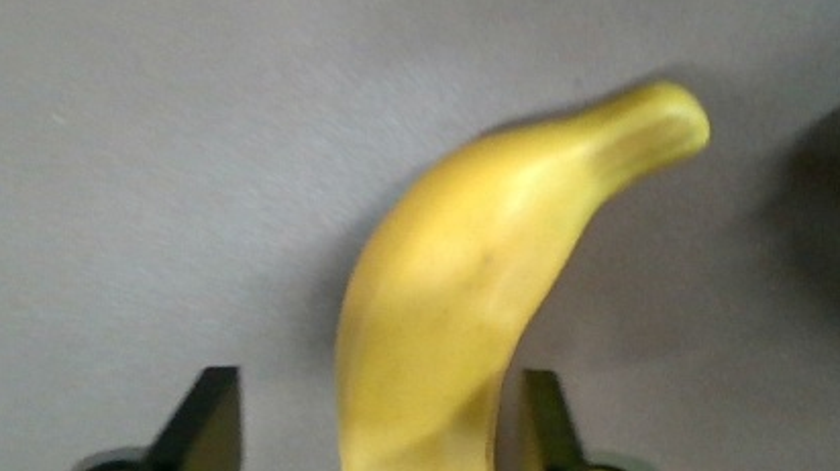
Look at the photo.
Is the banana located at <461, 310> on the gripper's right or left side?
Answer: right
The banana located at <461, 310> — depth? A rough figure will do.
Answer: 16cm
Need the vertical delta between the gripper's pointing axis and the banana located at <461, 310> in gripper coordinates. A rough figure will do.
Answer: 3cm up
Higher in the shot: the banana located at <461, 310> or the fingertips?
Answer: the banana located at <461, 310>
